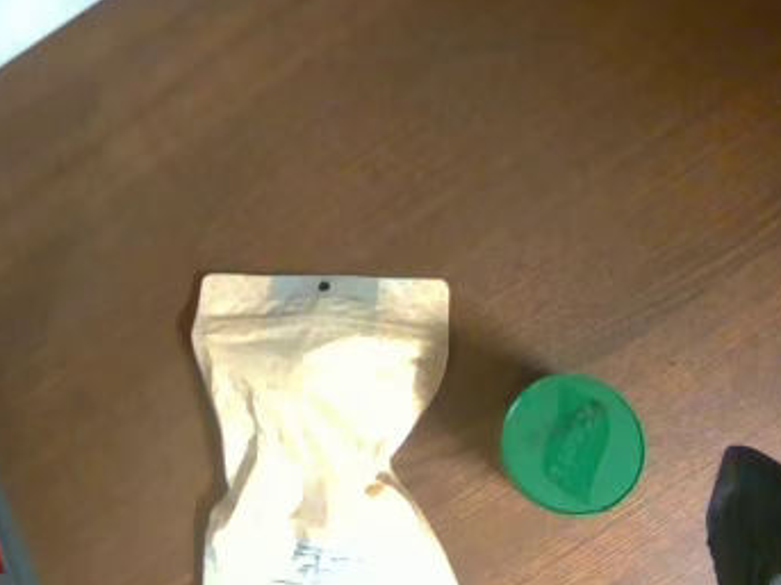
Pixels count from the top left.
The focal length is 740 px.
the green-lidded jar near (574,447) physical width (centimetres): 6.4
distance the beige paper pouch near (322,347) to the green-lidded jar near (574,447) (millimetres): 150
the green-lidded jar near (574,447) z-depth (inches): 13.7
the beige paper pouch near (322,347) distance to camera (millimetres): 430
